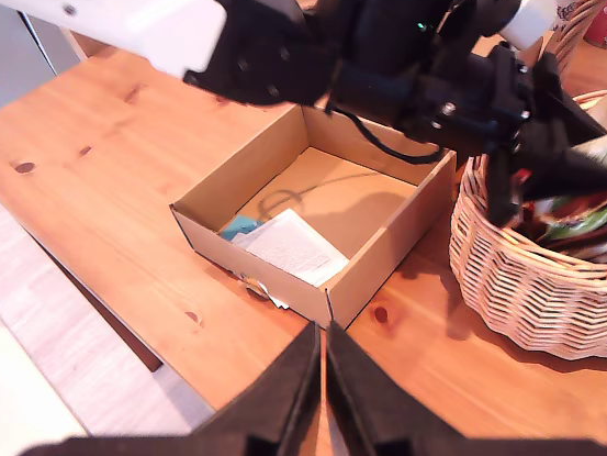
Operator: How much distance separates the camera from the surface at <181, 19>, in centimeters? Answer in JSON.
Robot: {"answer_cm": 25.8}
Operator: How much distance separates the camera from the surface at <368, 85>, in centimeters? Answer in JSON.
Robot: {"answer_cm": 29.4}
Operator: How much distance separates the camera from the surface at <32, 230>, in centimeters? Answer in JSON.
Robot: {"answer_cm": 59.2}
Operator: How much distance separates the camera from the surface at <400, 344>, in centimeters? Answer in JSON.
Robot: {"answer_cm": 41.3}
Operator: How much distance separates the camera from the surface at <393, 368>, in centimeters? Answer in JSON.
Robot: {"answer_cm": 40.0}
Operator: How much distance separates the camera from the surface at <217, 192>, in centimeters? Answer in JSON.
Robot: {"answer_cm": 51.8}
